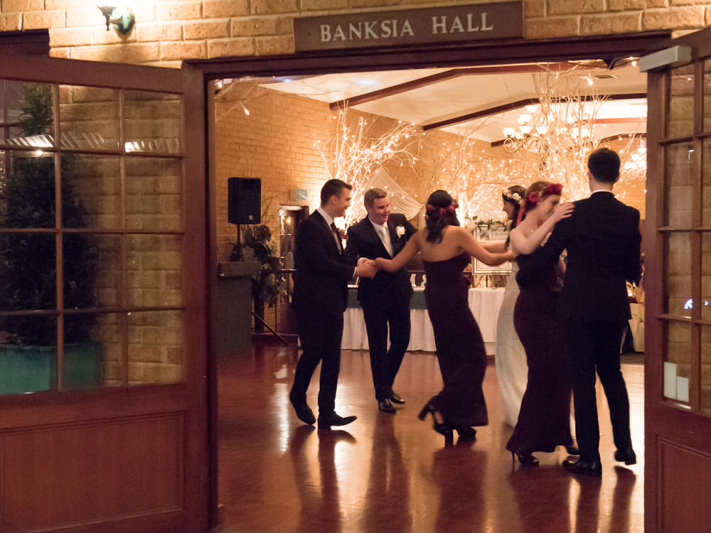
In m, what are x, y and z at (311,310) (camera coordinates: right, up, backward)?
(-0.31, -0.30, -6.71)

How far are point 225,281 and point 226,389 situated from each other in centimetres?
301

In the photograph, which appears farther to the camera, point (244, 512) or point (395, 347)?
point (395, 347)

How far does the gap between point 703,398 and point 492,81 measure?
11.9 m

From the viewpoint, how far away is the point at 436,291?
6.16 metres

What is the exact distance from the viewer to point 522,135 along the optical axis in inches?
480

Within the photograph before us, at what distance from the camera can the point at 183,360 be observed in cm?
443

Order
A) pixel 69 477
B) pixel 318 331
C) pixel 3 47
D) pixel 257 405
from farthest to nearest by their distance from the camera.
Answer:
pixel 257 405
pixel 318 331
pixel 3 47
pixel 69 477

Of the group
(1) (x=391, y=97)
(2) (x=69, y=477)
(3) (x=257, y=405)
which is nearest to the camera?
(2) (x=69, y=477)

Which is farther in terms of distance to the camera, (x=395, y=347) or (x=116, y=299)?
(x=395, y=347)

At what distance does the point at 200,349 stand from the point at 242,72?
1.28m

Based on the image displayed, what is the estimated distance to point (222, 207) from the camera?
13.2 m

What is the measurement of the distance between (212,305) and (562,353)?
2085 mm

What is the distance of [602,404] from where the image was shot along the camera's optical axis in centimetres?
775

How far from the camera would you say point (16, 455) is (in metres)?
4.07

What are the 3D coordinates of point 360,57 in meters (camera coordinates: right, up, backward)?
(0.02, 0.92, -4.29)

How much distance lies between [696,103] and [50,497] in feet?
10.0

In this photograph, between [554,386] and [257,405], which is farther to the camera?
[257,405]

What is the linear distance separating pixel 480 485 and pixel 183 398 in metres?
1.76

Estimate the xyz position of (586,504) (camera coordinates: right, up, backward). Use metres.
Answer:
(1.17, -1.21, -4.81)

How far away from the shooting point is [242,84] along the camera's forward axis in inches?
473

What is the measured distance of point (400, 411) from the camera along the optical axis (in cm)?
750

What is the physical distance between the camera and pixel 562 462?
5.70 m
